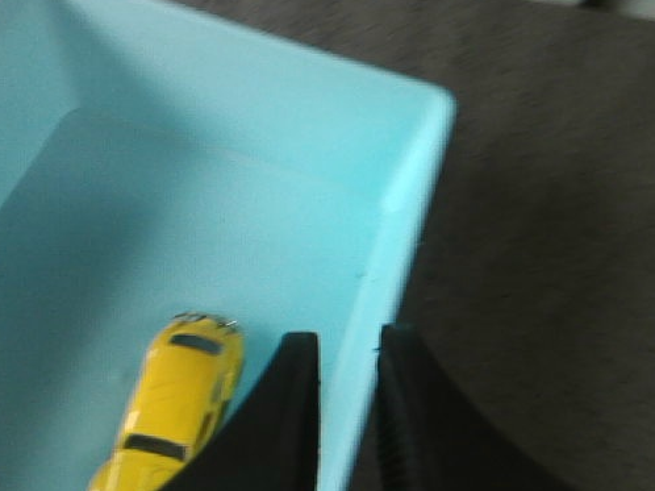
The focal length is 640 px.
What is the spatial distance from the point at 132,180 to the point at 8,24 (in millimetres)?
112

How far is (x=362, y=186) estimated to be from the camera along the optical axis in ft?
1.37

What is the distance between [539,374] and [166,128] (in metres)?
0.28

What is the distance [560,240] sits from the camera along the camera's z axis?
440 millimetres

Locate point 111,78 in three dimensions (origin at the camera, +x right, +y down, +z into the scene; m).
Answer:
(-0.131, -0.102, 0.396)

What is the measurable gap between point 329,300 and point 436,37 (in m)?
0.26

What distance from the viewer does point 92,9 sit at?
358 mm

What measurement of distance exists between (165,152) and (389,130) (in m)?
0.16

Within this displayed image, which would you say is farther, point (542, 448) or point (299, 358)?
point (542, 448)

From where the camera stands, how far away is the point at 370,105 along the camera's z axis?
1.153 ft

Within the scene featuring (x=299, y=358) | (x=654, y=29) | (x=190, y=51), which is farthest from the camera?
(x=654, y=29)

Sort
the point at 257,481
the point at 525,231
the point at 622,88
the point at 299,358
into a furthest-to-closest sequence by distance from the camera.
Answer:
the point at 622,88
the point at 525,231
the point at 299,358
the point at 257,481

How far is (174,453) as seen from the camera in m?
0.30

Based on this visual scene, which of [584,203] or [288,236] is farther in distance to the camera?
[584,203]

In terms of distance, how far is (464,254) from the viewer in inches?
16.80

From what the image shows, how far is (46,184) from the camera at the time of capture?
41.2 centimetres

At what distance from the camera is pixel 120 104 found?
0.42 metres

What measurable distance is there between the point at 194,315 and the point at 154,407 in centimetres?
6.6

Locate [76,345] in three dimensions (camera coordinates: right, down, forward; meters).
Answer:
(-0.134, 0.053, 0.362)

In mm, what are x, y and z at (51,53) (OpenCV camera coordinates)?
(-162, -114, 388)

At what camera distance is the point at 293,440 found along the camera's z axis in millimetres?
79

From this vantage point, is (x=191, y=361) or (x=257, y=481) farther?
(x=191, y=361)

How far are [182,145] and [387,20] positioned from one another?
0.21 meters
